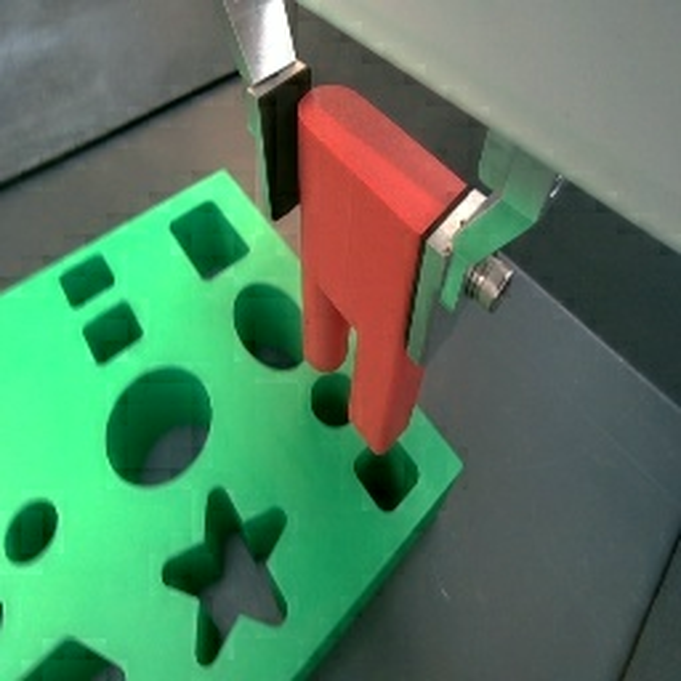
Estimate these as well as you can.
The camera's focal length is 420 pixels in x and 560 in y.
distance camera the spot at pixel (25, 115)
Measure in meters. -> 0.362
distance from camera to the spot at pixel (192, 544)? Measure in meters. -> 0.186
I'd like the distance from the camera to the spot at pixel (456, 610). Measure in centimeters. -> 22.5
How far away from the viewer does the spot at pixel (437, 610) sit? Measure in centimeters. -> 22.5
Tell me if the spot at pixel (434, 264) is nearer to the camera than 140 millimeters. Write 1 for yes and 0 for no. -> 1
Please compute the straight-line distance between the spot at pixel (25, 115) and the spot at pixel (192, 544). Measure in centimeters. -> 34.8
